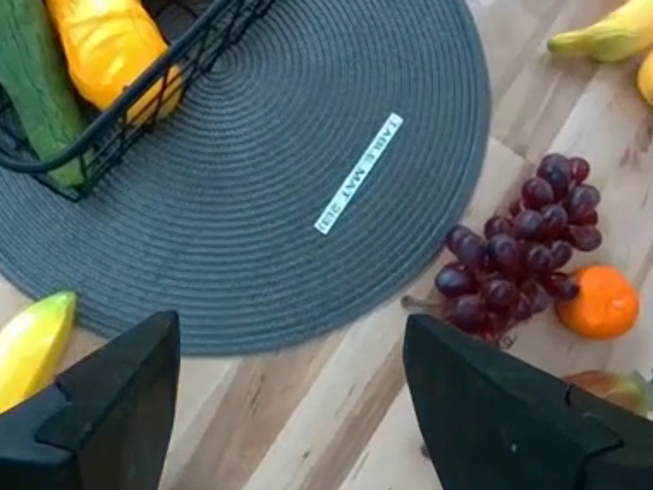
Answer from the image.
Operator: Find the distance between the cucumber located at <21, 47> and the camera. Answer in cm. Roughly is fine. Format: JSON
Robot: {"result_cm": 28}
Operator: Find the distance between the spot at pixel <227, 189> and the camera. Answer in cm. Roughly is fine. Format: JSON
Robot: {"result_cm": 34}
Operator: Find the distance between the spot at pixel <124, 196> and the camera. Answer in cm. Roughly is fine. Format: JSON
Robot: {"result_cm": 32}
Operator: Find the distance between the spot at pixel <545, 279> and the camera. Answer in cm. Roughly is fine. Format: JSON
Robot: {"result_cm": 33}
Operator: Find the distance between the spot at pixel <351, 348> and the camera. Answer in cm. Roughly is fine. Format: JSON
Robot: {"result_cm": 33}
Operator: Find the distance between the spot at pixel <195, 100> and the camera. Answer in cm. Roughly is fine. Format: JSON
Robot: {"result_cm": 35}
